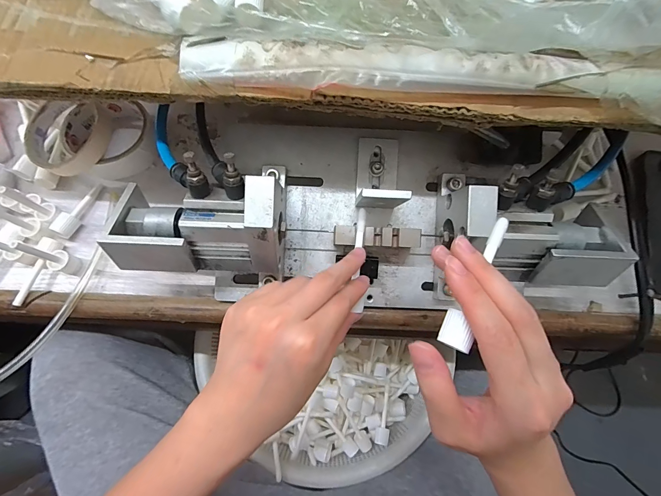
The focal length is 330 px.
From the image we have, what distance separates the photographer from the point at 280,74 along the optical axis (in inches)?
7.78

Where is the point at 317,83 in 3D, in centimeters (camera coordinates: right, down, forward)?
(-0.8, -9.9, 19.7)

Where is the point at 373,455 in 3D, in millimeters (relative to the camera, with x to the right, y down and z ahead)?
(57, 276, 434)

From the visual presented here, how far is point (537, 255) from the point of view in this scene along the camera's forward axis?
0.244 m

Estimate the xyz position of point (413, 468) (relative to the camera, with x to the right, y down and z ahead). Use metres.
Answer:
(0.102, 0.271, 0.400)

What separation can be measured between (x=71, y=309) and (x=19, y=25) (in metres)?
0.223

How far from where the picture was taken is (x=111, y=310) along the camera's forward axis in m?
0.300

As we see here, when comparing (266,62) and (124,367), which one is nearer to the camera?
(266,62)

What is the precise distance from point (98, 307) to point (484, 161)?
370 mm

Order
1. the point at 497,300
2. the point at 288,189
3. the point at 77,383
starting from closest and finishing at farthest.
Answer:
the point at 497,300 → the point at 288,189 → the point at 77,383

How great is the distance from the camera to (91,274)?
0.307 meters

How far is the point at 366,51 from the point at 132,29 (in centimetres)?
16.5

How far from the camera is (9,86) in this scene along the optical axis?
0.714ft

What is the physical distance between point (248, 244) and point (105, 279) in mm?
179

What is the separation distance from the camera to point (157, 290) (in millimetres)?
310

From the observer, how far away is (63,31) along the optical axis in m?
0.227

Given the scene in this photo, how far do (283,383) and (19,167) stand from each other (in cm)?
36.1

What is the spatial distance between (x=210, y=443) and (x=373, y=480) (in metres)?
0.288

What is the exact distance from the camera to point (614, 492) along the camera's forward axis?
0.847m

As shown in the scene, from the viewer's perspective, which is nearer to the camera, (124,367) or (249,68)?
(249,68)

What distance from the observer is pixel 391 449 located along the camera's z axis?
43.3 centimetres

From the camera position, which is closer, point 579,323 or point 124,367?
point 579,323

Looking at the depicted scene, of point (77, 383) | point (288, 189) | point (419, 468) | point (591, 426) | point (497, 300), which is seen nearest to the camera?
point (497, 300)
